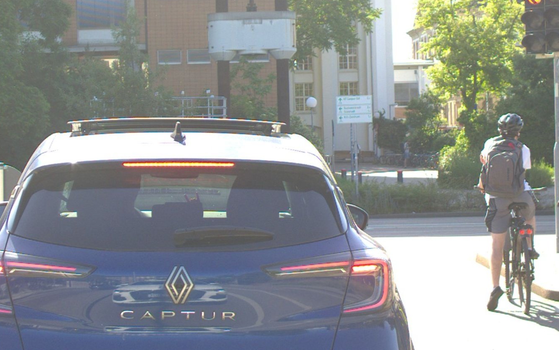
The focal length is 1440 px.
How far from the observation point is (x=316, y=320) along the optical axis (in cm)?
493

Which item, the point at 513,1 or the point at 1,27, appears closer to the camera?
the point at 1,27

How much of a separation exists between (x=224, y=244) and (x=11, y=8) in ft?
163

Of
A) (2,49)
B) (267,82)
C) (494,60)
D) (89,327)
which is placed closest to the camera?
(89,327)

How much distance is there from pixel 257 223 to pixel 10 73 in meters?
48.4

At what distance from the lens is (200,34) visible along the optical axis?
260 feet

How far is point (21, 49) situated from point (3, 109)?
228cm

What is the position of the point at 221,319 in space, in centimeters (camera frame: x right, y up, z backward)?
(-20, -48, -488)

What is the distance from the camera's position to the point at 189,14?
260ft

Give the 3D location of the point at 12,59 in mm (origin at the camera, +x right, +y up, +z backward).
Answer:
(-9765, 4210, -52313)

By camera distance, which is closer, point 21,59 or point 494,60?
point 21,59

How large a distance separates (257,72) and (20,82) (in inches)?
646

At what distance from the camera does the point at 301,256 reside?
5.05 metres

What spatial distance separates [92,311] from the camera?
4.89 meters

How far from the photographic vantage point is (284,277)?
493cm

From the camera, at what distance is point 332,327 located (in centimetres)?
495

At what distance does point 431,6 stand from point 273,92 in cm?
1644

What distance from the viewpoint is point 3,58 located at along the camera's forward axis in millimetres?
52117

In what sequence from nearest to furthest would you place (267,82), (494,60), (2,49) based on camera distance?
(2,49)
(267,82)
(494,60)

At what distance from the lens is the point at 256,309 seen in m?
4.90

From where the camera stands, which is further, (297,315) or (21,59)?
(21,59)

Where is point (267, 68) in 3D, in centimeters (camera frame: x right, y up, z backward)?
(-55, 502, -6866)

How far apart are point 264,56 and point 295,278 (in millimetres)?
62991
